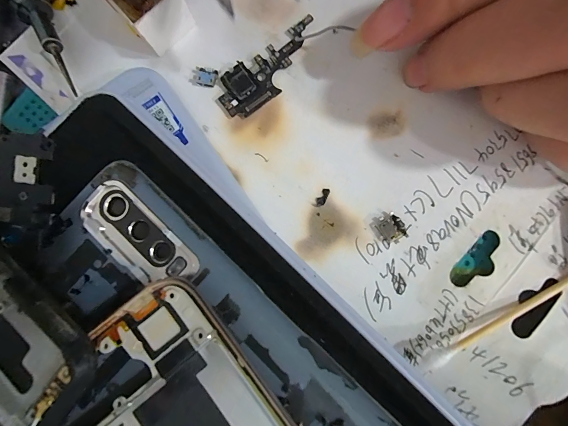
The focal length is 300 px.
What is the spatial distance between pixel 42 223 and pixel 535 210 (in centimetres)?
15.7

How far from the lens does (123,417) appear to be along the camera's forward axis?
81mm

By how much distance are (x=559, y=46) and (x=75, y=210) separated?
0.440 feet

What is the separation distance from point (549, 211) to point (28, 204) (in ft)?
0.541

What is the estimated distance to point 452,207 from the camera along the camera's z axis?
10.0 centimetres

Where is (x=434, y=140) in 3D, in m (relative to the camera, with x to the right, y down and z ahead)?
(0.054, -0.026, 0.106)

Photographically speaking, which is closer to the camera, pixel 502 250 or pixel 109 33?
pixel 502 250

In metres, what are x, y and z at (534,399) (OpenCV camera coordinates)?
(0.076, 0.057, 0.090)

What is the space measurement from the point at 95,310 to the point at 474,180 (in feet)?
0.428

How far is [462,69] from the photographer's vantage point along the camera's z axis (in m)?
0.079

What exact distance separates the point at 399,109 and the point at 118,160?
0.098 meters

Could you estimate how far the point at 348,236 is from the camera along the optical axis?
0.104 metres

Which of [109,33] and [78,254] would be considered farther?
[109,33]

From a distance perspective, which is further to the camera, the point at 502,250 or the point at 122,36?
the point at 122,36

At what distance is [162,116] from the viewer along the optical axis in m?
0.106

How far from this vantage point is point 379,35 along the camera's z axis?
3.54 inches

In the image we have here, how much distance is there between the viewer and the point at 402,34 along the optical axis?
8.7 cm

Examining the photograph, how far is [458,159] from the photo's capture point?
0.338 feet

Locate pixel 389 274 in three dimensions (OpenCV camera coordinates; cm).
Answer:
(3.6, 2.1, 10.1)

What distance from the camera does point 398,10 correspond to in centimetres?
8.5

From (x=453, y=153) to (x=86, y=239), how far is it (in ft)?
0.415
